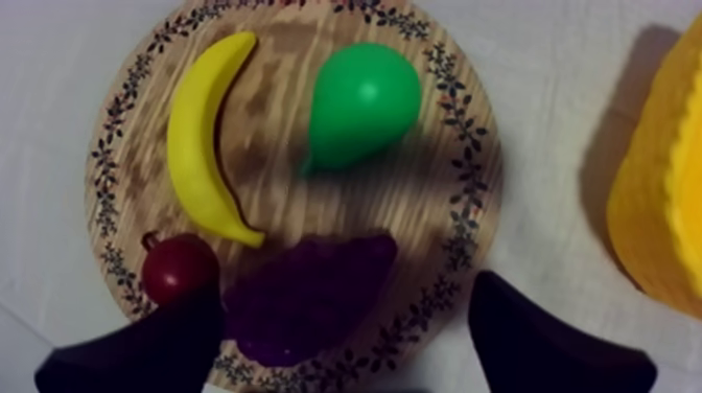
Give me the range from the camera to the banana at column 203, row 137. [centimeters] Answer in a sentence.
The depth is 24.1 cm.
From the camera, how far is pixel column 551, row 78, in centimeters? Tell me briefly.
26.5 cm or so.
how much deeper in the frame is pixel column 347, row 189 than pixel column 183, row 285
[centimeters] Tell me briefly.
Roughly 3.7 cm.
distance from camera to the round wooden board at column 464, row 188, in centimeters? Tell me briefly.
About 24.8 cm from the camera.
